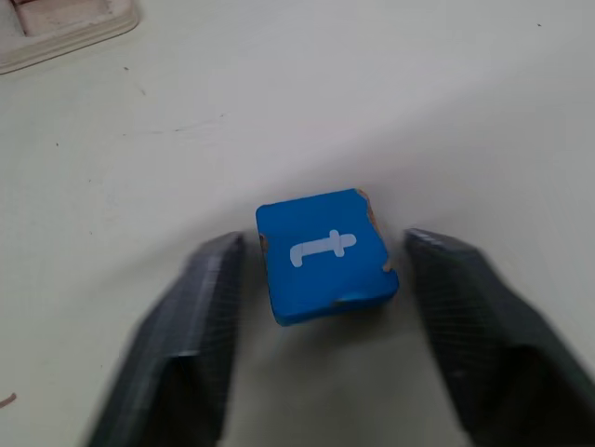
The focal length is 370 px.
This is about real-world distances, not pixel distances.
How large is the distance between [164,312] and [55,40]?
13.2 cm

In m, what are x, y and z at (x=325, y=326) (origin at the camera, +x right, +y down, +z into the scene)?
(0.008, 0.027, 0.094)

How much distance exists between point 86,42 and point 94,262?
0.307ft

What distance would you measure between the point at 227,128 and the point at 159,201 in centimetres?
3.5

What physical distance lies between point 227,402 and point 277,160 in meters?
0.073

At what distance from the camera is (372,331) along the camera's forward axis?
0.093 m

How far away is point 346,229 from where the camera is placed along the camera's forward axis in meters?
0.099

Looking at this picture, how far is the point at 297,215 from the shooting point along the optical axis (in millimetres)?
102

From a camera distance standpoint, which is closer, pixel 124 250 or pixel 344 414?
pixel 344 414

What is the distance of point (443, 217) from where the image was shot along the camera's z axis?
0.109 meters

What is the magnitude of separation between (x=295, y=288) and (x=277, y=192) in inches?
1.38

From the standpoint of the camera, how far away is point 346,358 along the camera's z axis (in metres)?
0.089

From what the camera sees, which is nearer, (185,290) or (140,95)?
(185,290)

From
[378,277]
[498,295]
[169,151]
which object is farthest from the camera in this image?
[169,151]

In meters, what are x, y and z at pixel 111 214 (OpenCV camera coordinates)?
(-0.056, -0.003, 0.111)

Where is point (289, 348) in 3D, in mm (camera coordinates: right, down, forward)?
(-1, 31, 91)

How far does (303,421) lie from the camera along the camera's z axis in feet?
0.263

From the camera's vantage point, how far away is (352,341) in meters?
0.092

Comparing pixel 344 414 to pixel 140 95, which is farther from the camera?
pixel 140 95

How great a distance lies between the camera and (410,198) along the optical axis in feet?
0.368

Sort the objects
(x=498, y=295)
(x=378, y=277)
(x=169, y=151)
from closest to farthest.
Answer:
(x=498, y=295) < (x=378, y=277) < (x=169, y=151)

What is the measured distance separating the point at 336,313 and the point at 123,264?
61 mm

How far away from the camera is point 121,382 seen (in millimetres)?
59
